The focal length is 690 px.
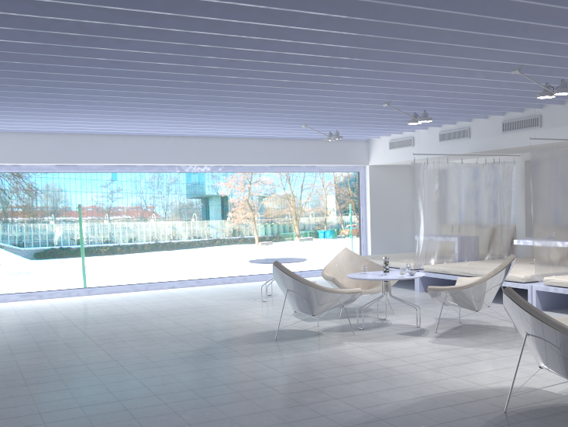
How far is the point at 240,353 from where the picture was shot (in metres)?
6.01

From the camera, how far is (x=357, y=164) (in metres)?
12.6

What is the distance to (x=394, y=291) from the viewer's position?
32.6 feet

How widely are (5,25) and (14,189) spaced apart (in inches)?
308

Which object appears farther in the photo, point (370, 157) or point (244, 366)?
point (370, 157)

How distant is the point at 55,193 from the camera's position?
1206 cm

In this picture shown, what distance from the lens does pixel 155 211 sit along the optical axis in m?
12.8

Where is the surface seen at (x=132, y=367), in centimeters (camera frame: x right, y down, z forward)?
(-123, 126, 562)

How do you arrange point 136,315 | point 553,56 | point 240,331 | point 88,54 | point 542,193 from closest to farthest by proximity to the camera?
point 88,54
point 553,56
point 240,331
point 542,193
point 136,315

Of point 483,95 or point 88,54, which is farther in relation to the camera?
point 483,95

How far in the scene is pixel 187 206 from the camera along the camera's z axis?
514 inches

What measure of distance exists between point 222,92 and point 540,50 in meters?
3.28

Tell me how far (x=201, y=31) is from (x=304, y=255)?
9.69 m

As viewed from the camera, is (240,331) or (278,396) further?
(240,331)

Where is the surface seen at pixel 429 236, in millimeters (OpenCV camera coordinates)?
(2110, 331, 9857)

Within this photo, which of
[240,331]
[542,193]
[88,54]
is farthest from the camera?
[542,193]

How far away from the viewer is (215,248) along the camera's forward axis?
13.3 meters

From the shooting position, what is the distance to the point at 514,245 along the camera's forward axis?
1074 cm

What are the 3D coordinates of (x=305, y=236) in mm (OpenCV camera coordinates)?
(449, 473, 14126)

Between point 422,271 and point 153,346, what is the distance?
4602 millimetres

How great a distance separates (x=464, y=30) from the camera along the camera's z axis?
15.6ft

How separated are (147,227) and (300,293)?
674cm

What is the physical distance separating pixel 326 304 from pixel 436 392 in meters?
2.13
